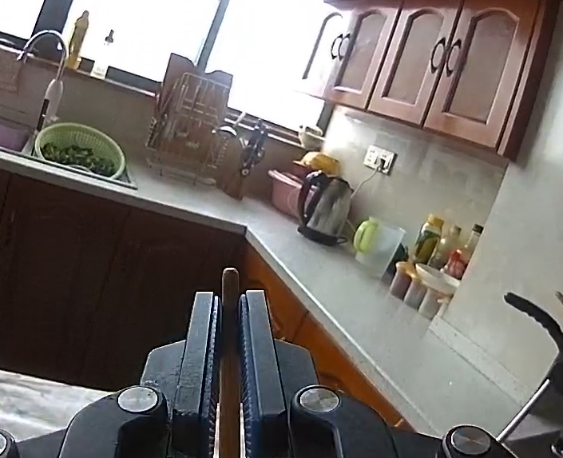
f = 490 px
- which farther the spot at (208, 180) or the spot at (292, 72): the spot at (292, 72)
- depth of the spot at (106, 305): 143 cm
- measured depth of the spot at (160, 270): 145 cm
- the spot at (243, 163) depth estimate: 183 cm
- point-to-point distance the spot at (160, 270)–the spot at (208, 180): 51 cm
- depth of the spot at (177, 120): 171 cm
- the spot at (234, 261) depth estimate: 152 cm
